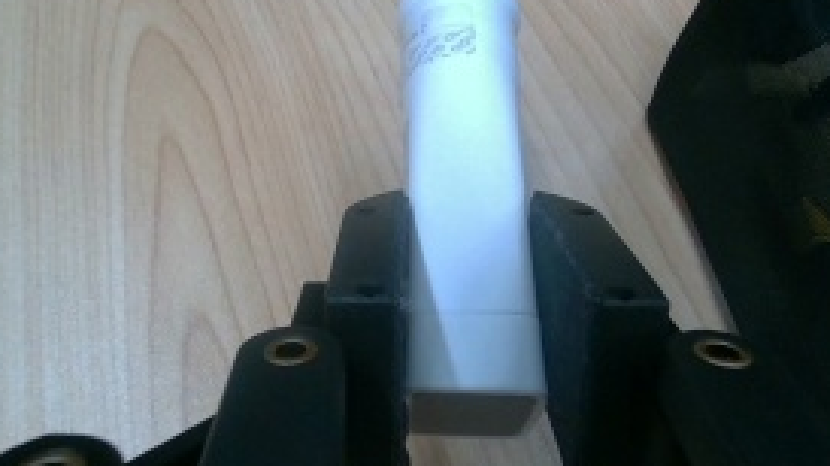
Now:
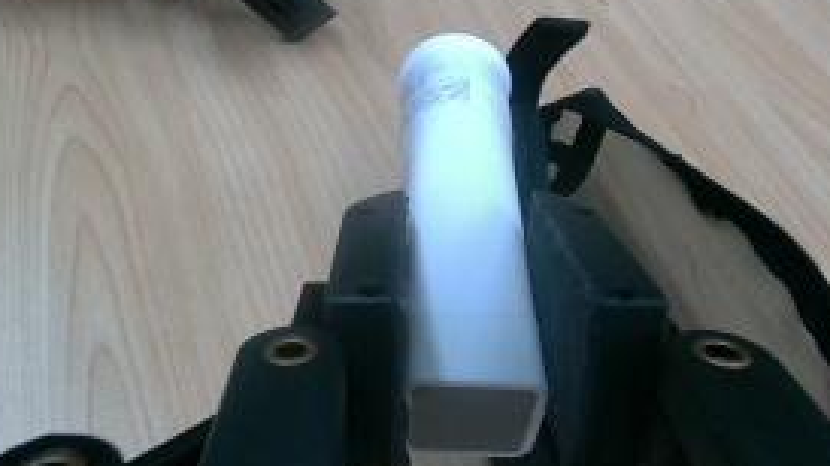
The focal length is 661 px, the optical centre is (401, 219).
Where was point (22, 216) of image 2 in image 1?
[86, 134]
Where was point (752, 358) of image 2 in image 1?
on the gripper
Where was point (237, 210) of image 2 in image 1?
[375, 121]
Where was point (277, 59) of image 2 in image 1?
out of view
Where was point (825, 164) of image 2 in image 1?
out of view
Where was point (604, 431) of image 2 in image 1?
on the gripper
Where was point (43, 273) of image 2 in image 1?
[115, 212]
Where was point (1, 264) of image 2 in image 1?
[59, 200]
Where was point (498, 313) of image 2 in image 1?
moved
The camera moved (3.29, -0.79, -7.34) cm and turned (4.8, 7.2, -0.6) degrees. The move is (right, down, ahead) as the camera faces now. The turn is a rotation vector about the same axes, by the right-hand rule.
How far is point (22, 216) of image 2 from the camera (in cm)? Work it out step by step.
In image 1: (86, 134)
Lens distortion: small
Without the rotation = (86, 134) rotated by (-4.8, -7.2, 0.6) degrees = (-19, 182)
Shift in x = -19 - 22 = -41 px
Pixels from centre = -19 - 401 = -420 px
Depth = (focal length · move right - pixels from centre · move ahead) / shift = (661 · 3.29 - (-420) · (-7.34)) / (-41) = (2174.69 - 3082.8) / (-41) = -908.11 / (-41) = 22.1 cm
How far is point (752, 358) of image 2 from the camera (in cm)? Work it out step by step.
In image 1: it moves with the camera, so can't triangulate
Depth ≈ 7.0 cm
